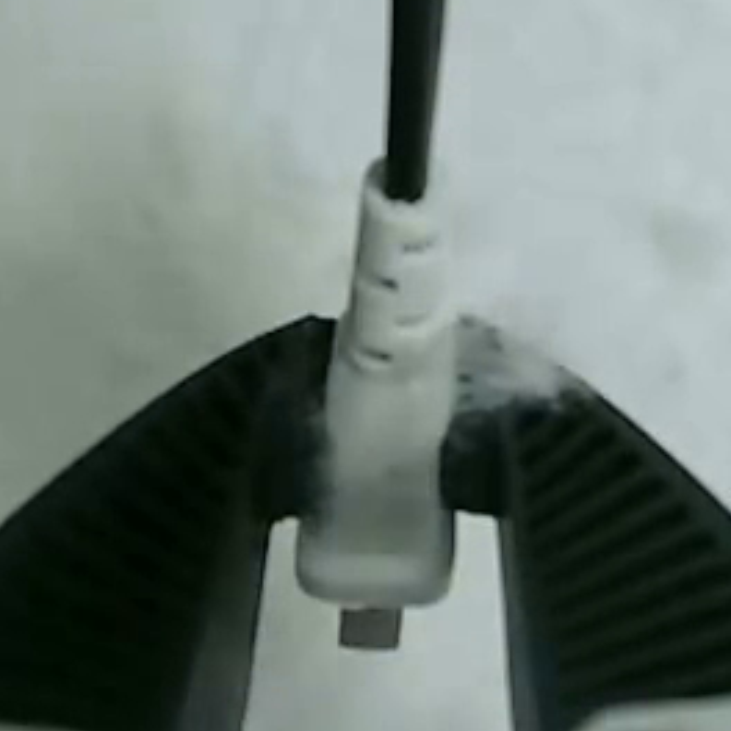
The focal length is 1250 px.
the white plug at (375, 538) real width = 0.012 m
the small grey stub distance to camera = 0.138 m
the white plug at (375, 538) depth (from camera) = 0.125 m
